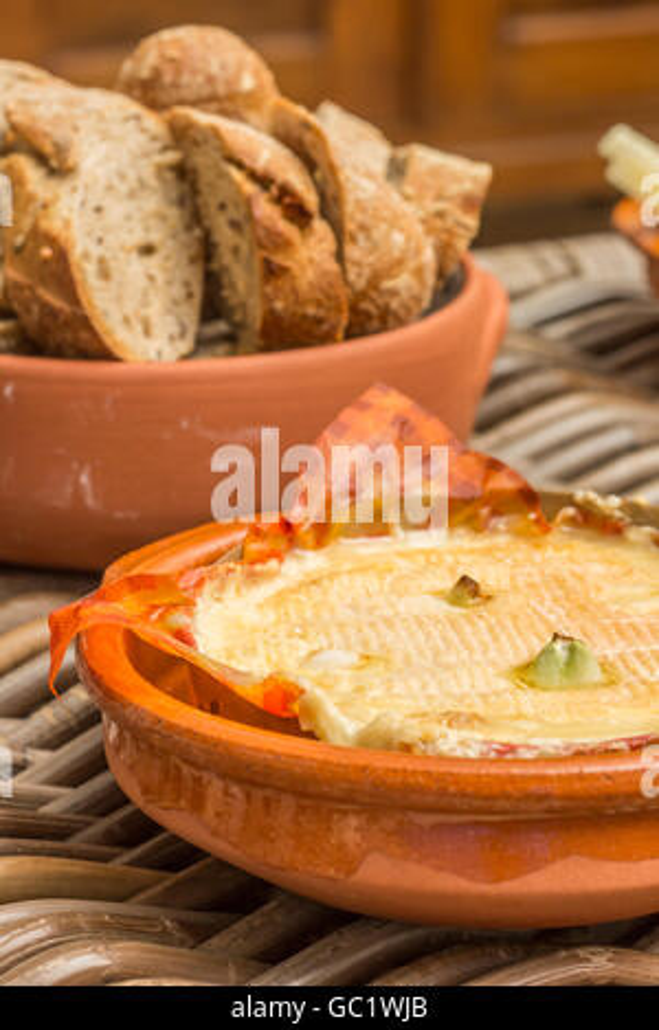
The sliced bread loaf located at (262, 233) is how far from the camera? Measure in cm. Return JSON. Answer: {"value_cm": 64.6}
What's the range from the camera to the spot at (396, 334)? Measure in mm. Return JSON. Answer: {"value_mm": 666}
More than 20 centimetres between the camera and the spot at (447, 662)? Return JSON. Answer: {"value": true}
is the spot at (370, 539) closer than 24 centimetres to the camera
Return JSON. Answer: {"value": false}
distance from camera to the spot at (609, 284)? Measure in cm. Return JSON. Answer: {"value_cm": 88.4}
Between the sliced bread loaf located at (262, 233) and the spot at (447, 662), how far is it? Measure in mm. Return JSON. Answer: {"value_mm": 173}
